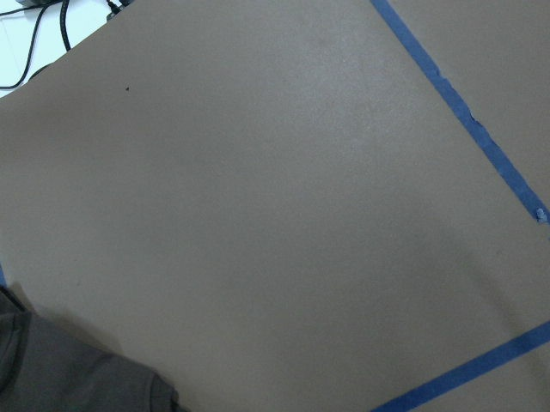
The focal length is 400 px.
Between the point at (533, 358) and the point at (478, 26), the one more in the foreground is the point at (533, 358).
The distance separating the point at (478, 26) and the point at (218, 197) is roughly 228 mm.
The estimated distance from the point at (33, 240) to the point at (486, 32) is 406 mm.
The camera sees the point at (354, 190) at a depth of 285 mm.
